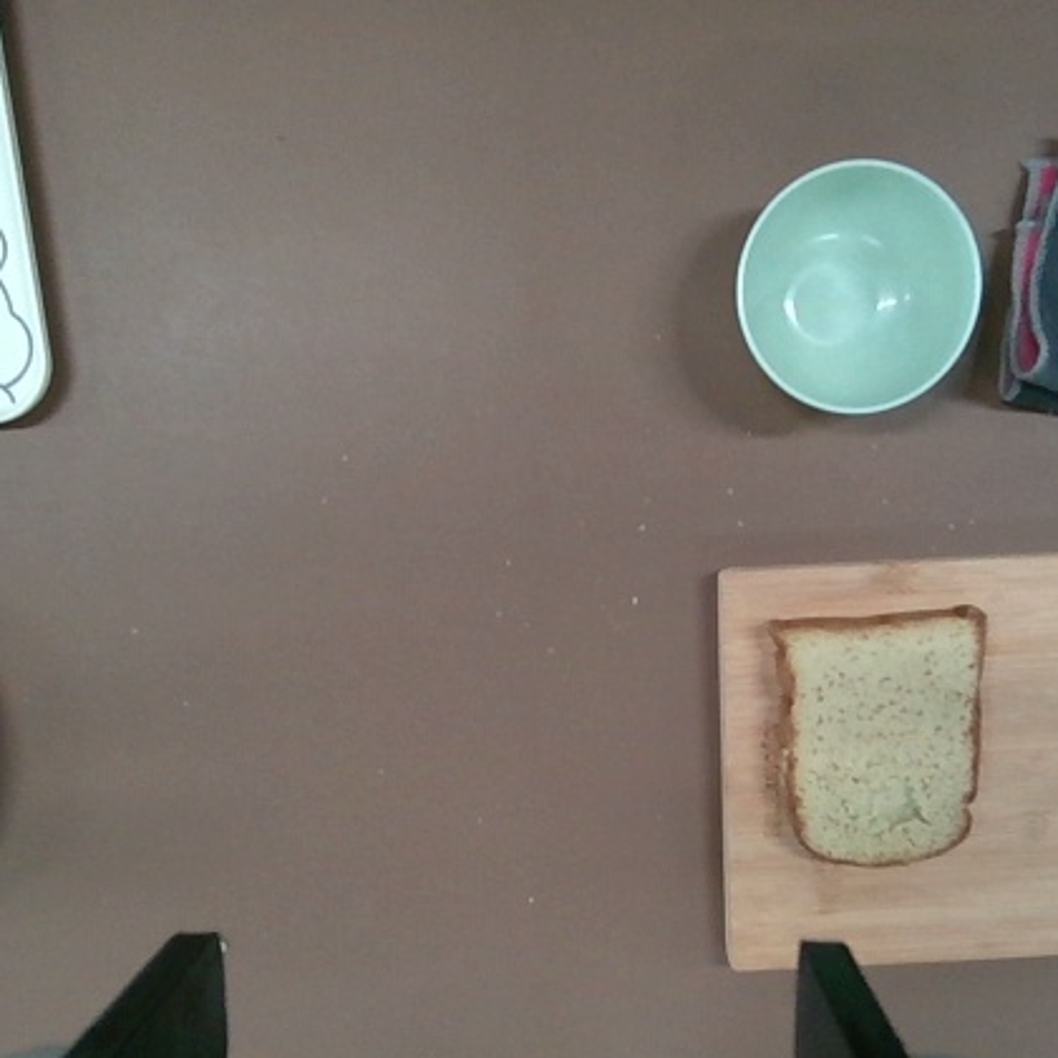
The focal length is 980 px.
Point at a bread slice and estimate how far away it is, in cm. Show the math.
Pixel: (875, 691)
Edge pixels: (877, 618), (890, 862)
Span in the image = sqrt((890 - 877)^2 + (862 - 618)^2) = 244 px
Real span: about 14.0 cm
Depth = focal length * real span / span in the image = 980 * 14.0 / 244 = 56.2 cm
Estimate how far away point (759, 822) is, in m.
0.561
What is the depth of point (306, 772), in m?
0.566
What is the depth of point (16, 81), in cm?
50.7
